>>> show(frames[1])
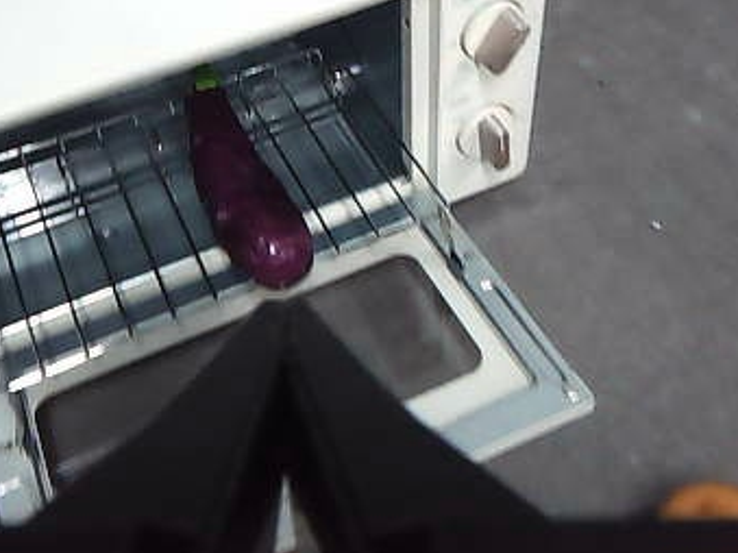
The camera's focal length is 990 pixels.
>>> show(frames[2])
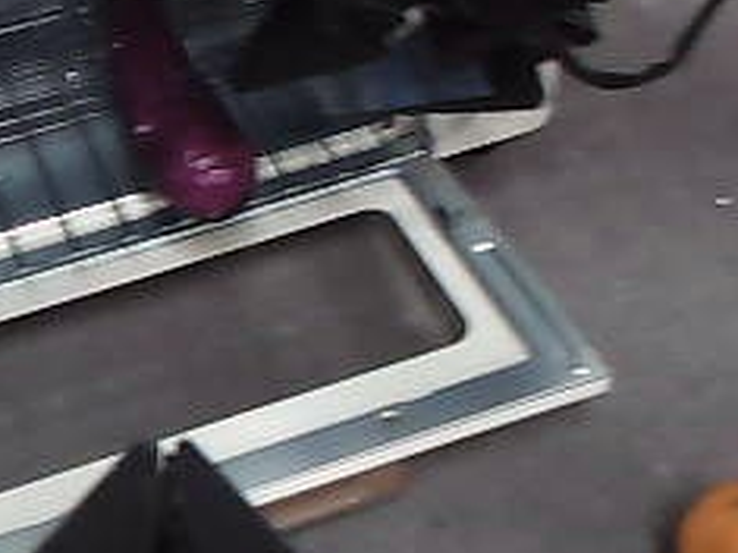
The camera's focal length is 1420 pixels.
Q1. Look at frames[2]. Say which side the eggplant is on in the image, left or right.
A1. left

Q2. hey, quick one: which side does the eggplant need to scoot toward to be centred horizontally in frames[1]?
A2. right

